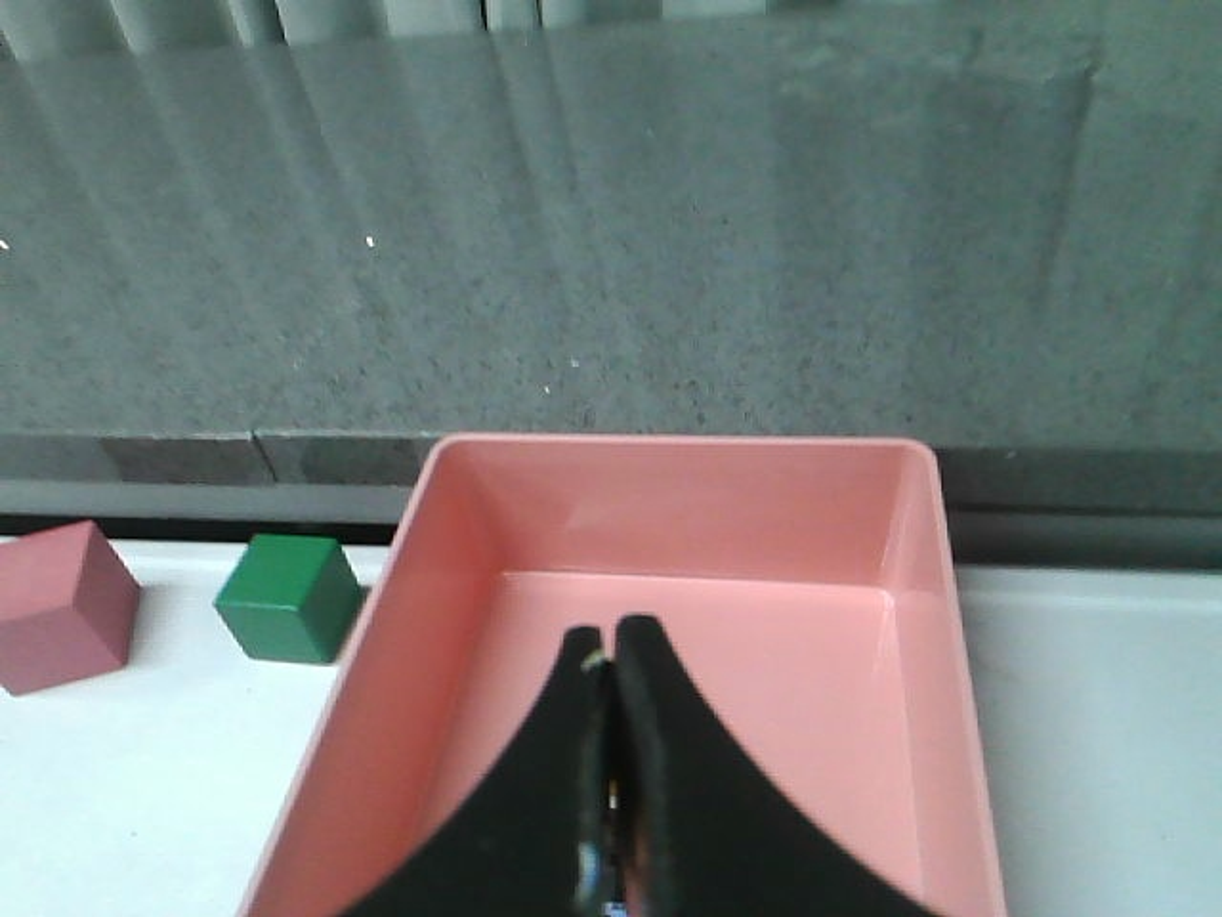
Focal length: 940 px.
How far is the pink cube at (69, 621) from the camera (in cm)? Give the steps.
Real size ~ 8.3 cm
Opposite edges: (69, 526), (69, 681)
Apparent size = 681 - 526 = 155 px
Depth = focal length * real size / apparent size = 940 * 8.3 / 155 = 50.3 cm
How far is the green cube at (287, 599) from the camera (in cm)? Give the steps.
Real size ~ 6.5 cm
Opposite edges: (284, 659), (292, 535)
Apparent size = sqrt((292 - 284)**2 + (659 - 535)**2) = 124 px
Depth = focal length * real size / apparent size = 940 * 6.5 / 124 = 49.3 cm
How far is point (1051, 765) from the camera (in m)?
0.422
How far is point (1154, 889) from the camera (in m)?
0.379
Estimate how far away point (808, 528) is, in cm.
47.2
